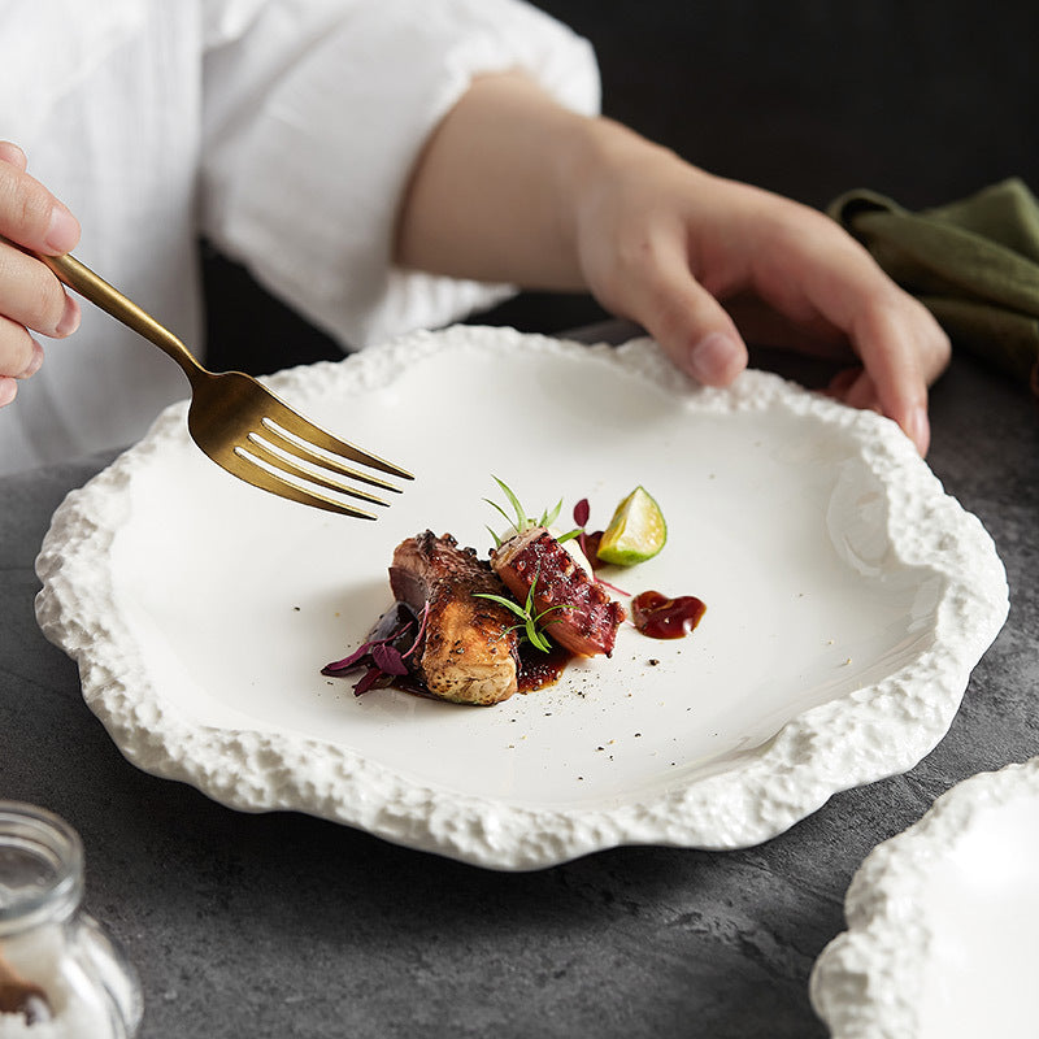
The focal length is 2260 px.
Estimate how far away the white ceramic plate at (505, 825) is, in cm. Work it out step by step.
Opposite edges: (36, 558), (999, 632)
Physical size ~ 26.0 cm
Apparent size = sqrt((999 - 36)**2 + (632 - 558)**2) = 966 px
Depth = focal length * physical size / apparent size = 2260 * 26.0 / 966 = 60.8 cm
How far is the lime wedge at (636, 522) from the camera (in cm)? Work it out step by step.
Opposite edges: (643, 487), (604, 563)
Physical size ~ 2.4 cm
Apparent size = sqrt((643 - 604)**2 + (563 - 487)**2) = 85 px
Depth = focal length * physical size / apparent size = 2260 * 2.4 / 85 = 63.8 cm
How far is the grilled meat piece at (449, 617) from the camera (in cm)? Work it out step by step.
Opposite edges: (428, 530), (482, 705)
Physical size ~ 4.8 cm
Apparent size = sqrt((482 - 428)**2 + (705 - 530)**2) = 183 px
Depth = focal length * physical size / apparent size = 2260 * 4.8 / 183 = 59.3 cm
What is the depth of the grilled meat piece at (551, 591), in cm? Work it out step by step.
Opposite edges: (507, 540), (611, 653)
Physical size ~ 4.1 cm
Apparent size = sqrt((611 - 507)**2 + (653 - 540)**2) = 154 px
Depth = focal length * physical size / apparent size = 2260 * 4.1 / 154 = 60.2 cm
